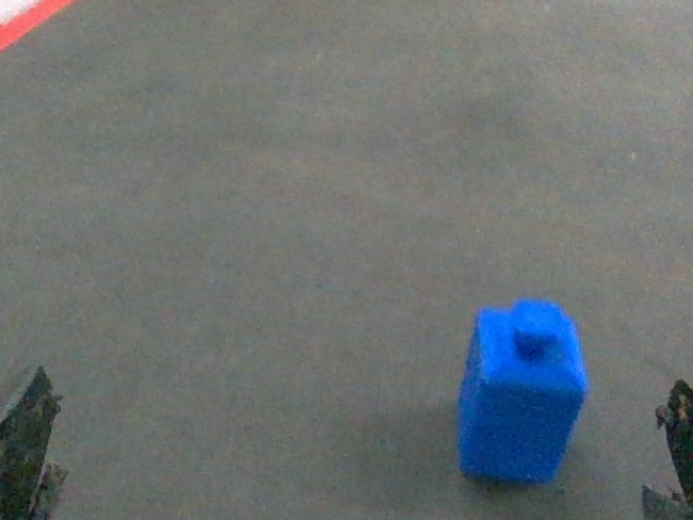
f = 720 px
The camera is separated from the spot at pixel column 189, row 318 by 43.1cm.
The scene depth at the spot at pixel column 333, row 368 is 40.5cm.
Looking at the spot at pixel column 164, row 405 and the spot at pixel column 41, row 78, what sits nearer the lens is the spot at pixel column 164, row 405.
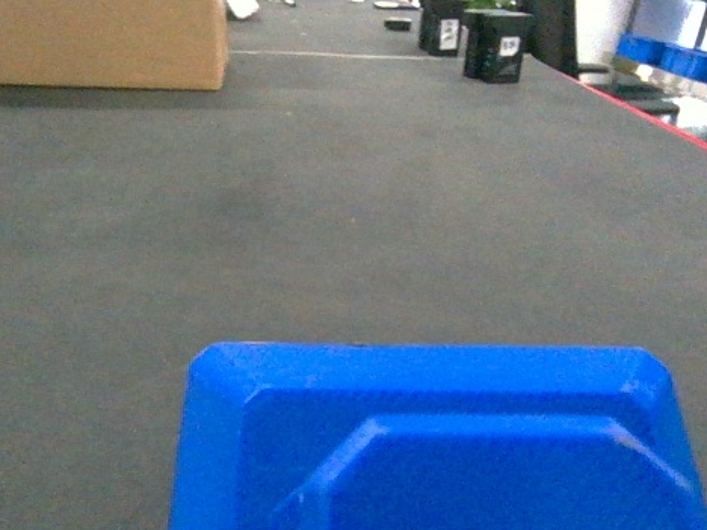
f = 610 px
The camera is separated from the spot at pixel column 552, row 109 by 113.5cm.
The scene depth at the spot at pixel column 508, row 112 is 109.6cm.
Looking at the spot at pixel column 456, row 203 and the spot at pixel column 123, row 428, what sits nearer the lens is the spot at pixel column 123, row 428.
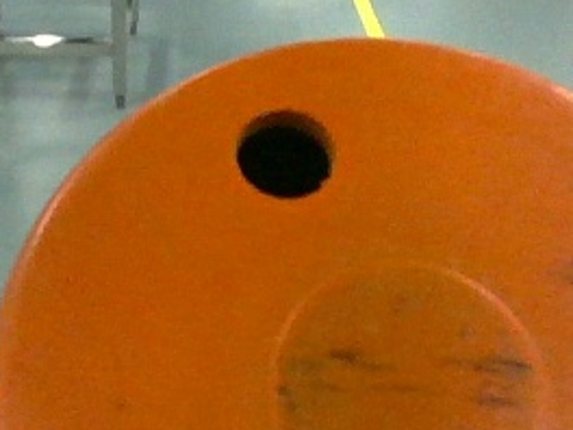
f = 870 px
The camera is separated from the spot at pixel column 311, row 348 by 7.9cm.
The scene depth at the spot at pixel column 96, row 357 is 7.6cm.
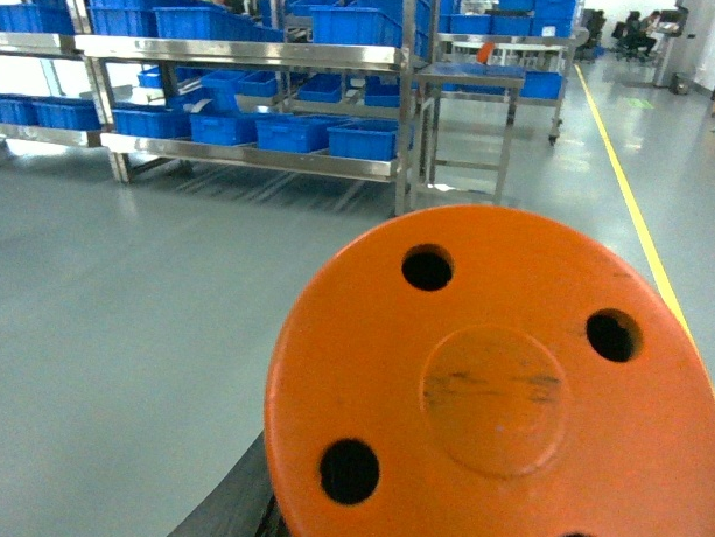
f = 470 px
The camera is separated from the spot at pixel column 547, row 311 by 7.9cm.
The scene depth at the spot at pixel column 342, row 308 is 8.1cm.
